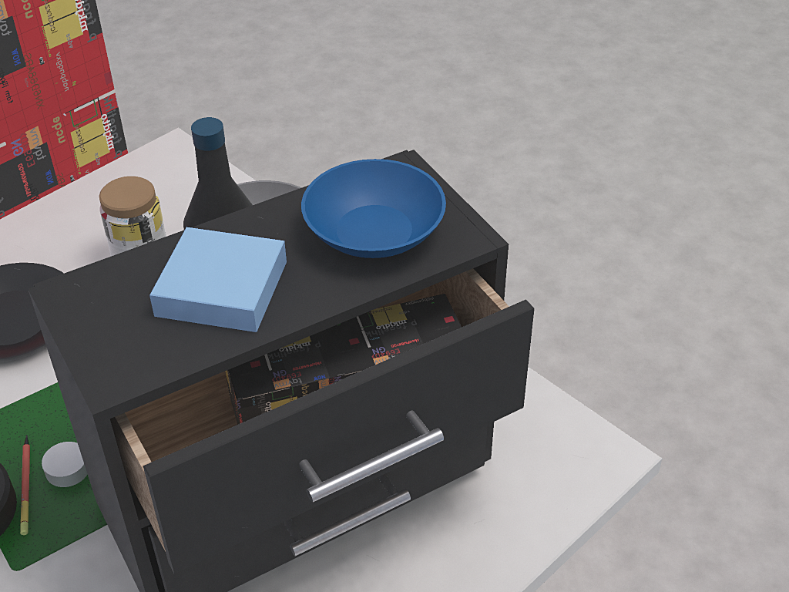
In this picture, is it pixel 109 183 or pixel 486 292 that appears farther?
pixel 109 183

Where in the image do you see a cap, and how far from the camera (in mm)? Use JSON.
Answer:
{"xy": [64, 465], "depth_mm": 1128}

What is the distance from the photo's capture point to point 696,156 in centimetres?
286.1

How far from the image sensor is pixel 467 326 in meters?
0.899

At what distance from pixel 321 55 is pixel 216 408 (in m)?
2.349

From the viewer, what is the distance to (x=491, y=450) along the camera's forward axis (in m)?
1.141

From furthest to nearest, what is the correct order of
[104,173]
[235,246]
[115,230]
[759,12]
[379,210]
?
[759,12], [104,173], [115,230], [379,210], [235,246]

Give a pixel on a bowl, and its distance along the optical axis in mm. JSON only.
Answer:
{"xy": [373, 207], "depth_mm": 980}

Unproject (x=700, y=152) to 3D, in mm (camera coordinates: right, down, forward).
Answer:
(778, -366, 2873)

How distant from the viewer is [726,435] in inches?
86.97

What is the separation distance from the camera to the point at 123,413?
86.8cm

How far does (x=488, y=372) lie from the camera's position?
937 mm

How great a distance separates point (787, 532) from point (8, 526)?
4.799ft

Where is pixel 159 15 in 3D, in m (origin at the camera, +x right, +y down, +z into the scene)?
(-0.703, -0.840, 3.383)

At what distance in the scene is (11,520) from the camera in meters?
1.102

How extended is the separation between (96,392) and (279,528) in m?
0.251

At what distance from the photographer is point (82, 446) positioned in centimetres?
101.0

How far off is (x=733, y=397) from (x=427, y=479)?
1.360m

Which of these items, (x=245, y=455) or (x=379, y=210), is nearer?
(x=245, y=455)
